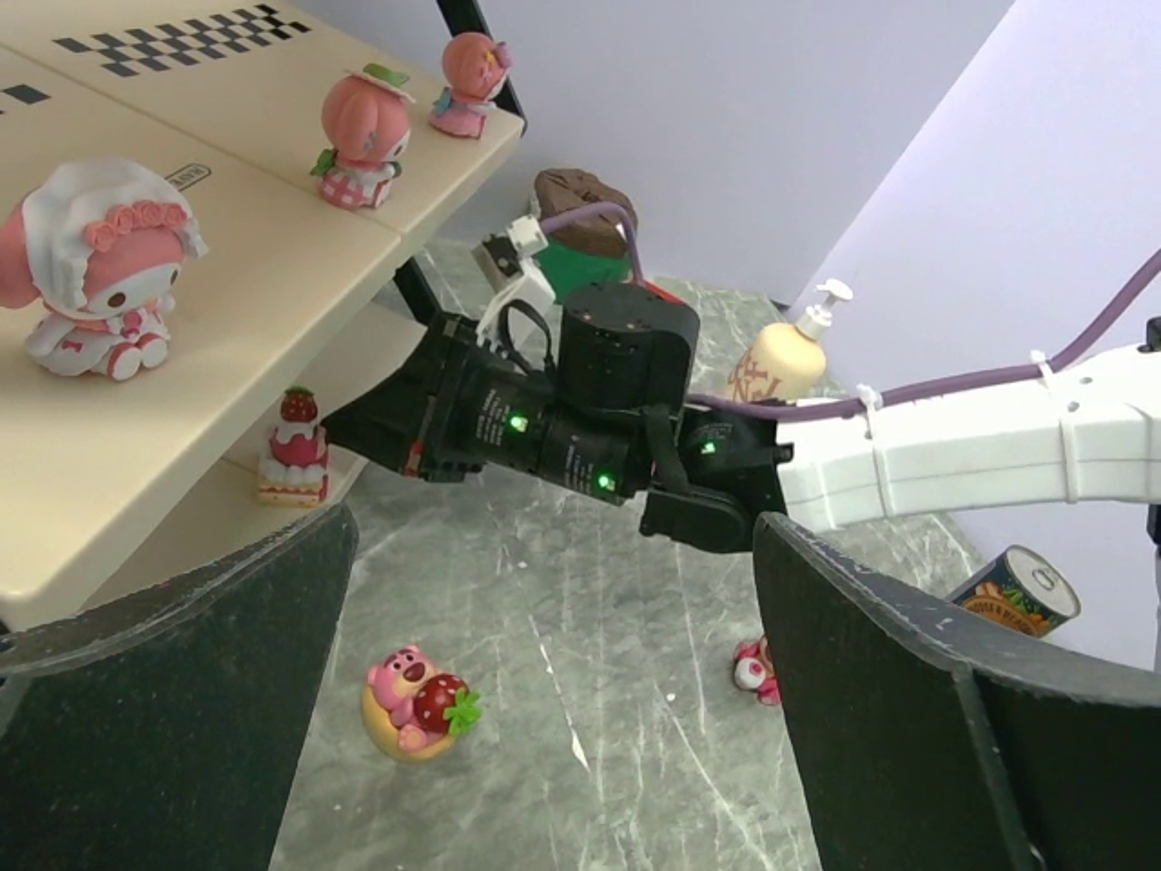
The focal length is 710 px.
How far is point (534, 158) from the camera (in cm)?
80.8
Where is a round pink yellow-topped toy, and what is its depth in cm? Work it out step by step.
Position in the image: (418, 706)
Opposite edges: (370, 669), (454, 743)
Size in pixels = √((454 − 370)² + (743 − 669)²) = 112 px
Actual size ≈ 6.3 cm
Distance from the camera = focal length × actual size ÷ size in pixels = 710 × 6.3 ÷ 112 = 39.9 cm
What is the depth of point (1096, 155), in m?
0.767
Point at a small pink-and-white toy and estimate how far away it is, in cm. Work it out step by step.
Position in the image: (751, 657)
Opposite edges: (745, 641), (760, 700)
Size in pixels = √((760 − 745)² + (700 − 641)²) = 61 px
Actual size ≈ 4.5 cm
Distance from the camera = focal length × actual size ÷ size in pixels = 710 × 4.5 ÷ 61 = 52.4 cm
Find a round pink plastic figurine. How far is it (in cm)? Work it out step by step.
Position in the image: (365, 107)
Opposite edges: (350, 209), (375, 65)
Size in pixels = √((375 − 350)² + (209 − 65)²) = 146 px
Actual size ≈ 6.4 cm
Distance from the camera = focal length × actual size ÷ size in pixels = 710 × 6.4 ÷ 146 = 31.1 cm
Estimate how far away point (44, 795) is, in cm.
6.6
